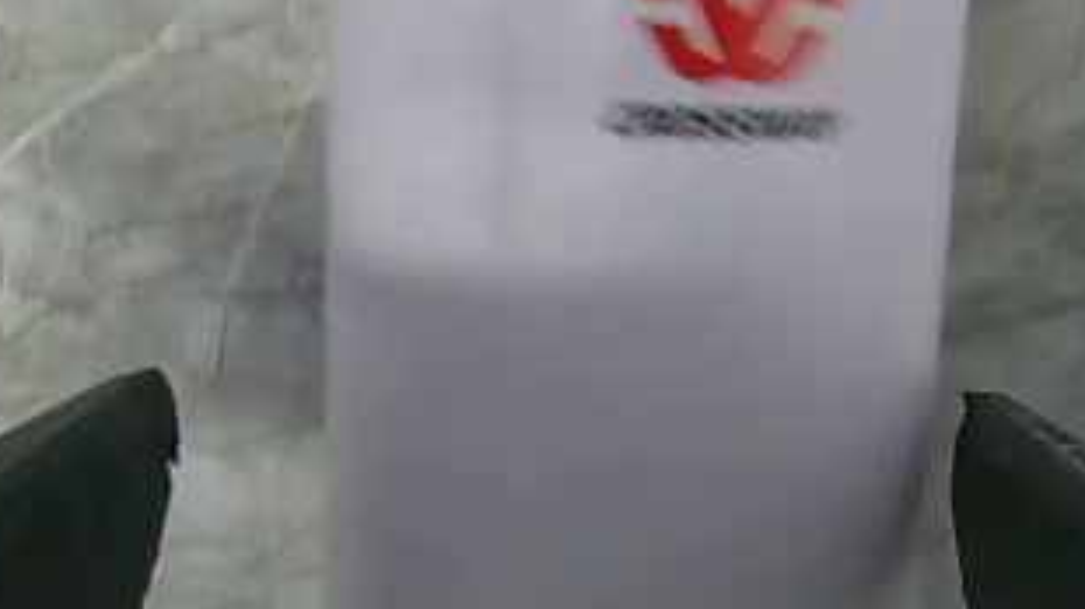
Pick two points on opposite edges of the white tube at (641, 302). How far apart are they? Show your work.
Actual size ≈ 6.0 cm
Edge pixels: (330, 302), (939, 302)
Apparent size = 939 - 330 = 609 px
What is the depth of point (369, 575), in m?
0.136
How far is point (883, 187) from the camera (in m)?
0.125
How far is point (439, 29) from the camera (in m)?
0.120
